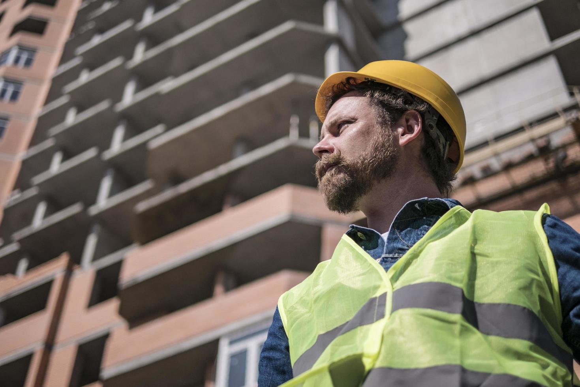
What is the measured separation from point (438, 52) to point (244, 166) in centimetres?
748

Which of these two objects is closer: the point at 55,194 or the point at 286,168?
the point at 286,168

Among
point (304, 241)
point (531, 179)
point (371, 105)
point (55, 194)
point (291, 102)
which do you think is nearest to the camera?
point (371, 105)

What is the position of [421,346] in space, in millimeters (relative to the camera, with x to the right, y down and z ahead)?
(380, 443, 1970)

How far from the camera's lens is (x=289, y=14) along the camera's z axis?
24188 millimetres

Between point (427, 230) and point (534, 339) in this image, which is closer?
point (534, 339)

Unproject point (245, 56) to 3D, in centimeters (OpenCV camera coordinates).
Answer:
(-152, -471, 2342)

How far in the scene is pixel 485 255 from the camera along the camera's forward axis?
2.29 metres

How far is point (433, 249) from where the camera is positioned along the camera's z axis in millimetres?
2299

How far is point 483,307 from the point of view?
213cm

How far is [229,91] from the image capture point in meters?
24.9

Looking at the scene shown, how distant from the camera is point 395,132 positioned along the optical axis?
321cm

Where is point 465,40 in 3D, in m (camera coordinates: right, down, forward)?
(5.58, -4.87, 21.67)

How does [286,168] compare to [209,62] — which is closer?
[286,168]

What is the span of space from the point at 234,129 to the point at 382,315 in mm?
20434

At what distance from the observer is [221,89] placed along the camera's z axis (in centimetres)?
2494

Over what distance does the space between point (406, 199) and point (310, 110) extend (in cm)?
1858

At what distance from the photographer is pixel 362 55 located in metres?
23.8

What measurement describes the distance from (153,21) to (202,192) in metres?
11.6

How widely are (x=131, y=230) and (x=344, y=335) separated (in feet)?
79.6

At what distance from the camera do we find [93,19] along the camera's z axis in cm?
3572

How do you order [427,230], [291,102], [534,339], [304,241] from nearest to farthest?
1. [534,339]
2. [427,230]
3. [304,241]
4. [291,102]

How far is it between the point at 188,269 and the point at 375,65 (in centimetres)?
1633
